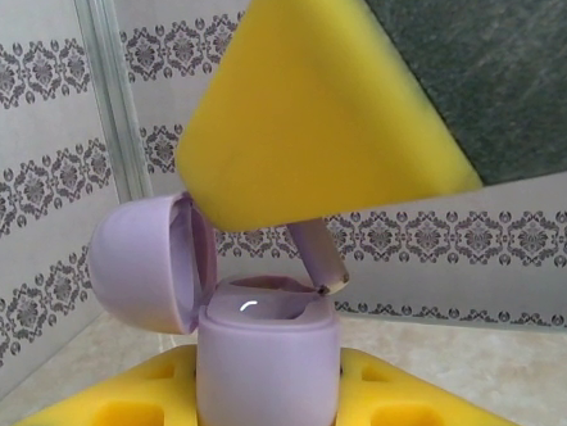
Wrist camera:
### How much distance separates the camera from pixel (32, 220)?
The camera sees pixel (32, 220) at a depth of 59.0 centimeters.

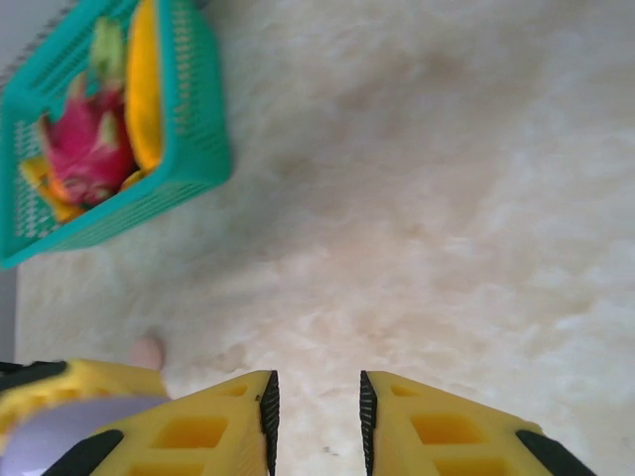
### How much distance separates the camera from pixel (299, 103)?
The camera sees pixel (299, 103) at a depth of 38.0 centimeters.

